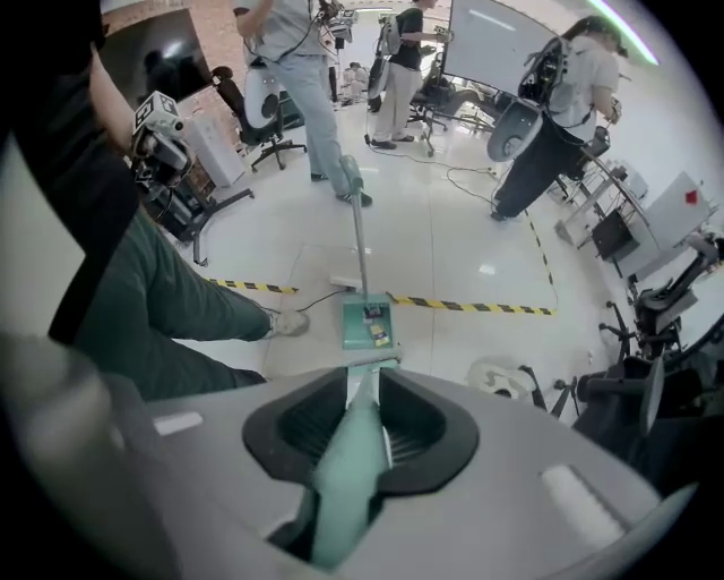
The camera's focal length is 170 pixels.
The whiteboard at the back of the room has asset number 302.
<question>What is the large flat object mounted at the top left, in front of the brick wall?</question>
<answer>It is a large dark screen, like a television or monitor.</answer>
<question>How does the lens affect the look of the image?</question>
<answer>It is a fisheye-style view, with curved distortion and dark corners.</answer>
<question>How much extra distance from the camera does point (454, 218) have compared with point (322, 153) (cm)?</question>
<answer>18 cm.</answer>
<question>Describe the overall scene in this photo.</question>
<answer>A wide-angle view shows a bright indoor workspace with a shiny pale floor, several people standing, office chairs and assorted equipment. In the foreground, a grey gripper holds a green handle, and a green dustpan with some small items in it sits on the floor ahead. Yellow and black striped tape marks parts of the floor.</answer>
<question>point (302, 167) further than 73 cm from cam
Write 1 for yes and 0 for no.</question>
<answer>1</answer>
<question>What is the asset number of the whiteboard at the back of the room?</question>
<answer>The whiteboard's asset number is 302.</answer>
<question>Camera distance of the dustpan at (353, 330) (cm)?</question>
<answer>79 cm.</answer>
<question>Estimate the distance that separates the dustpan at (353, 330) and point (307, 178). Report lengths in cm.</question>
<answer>139 cm.</answer>
